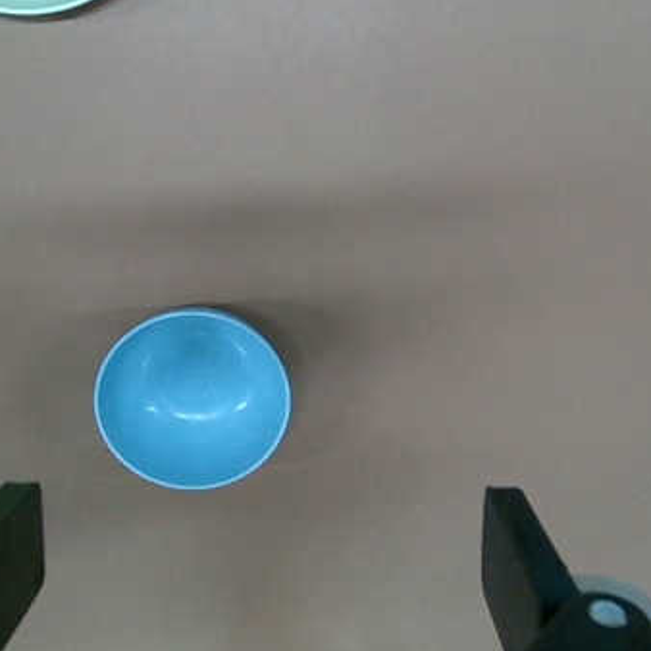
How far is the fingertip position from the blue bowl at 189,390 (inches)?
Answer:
16.2
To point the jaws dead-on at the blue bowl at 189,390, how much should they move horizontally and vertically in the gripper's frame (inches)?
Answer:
3.3 left and 3.9 down
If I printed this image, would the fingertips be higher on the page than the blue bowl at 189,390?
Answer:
no
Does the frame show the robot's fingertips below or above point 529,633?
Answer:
above
